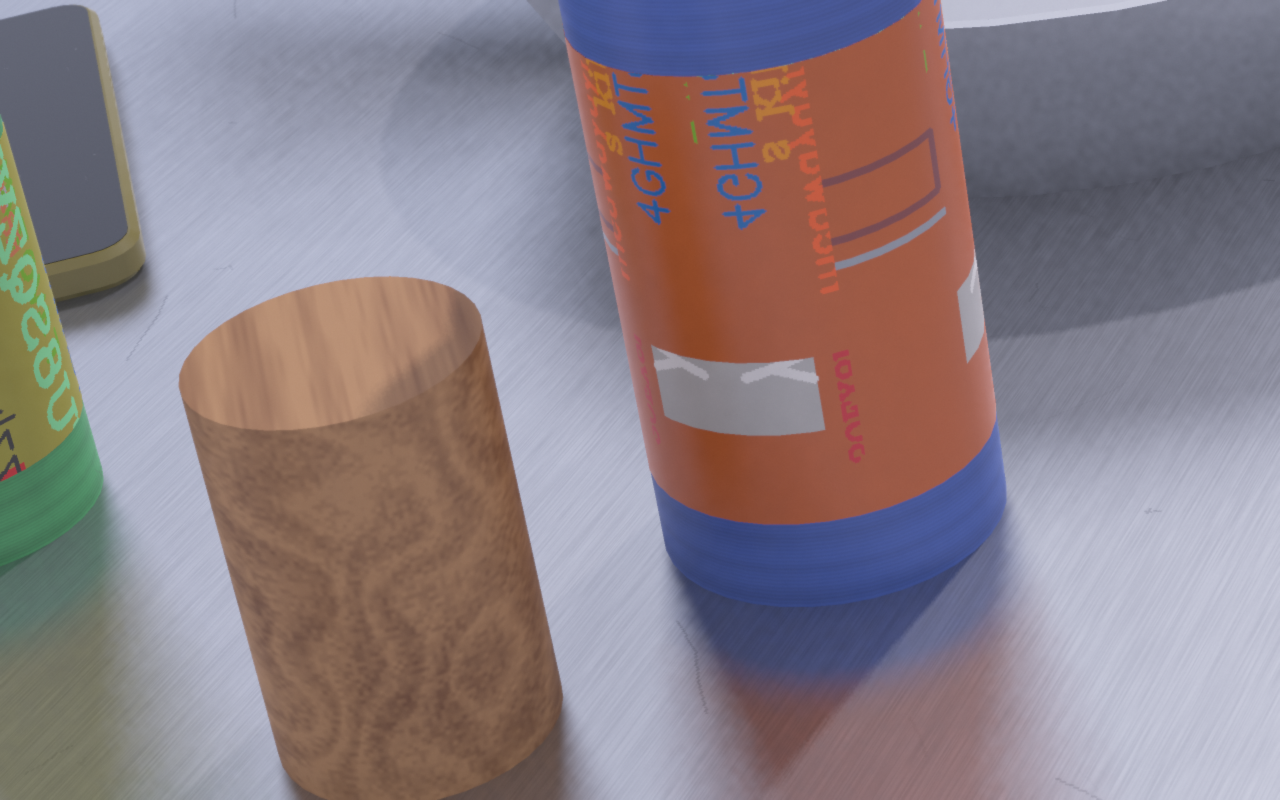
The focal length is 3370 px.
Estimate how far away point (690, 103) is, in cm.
47.3
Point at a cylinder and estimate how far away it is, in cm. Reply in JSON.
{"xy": [375, 537], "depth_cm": 46.4}
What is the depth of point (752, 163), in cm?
47.6
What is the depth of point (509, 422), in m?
0.579
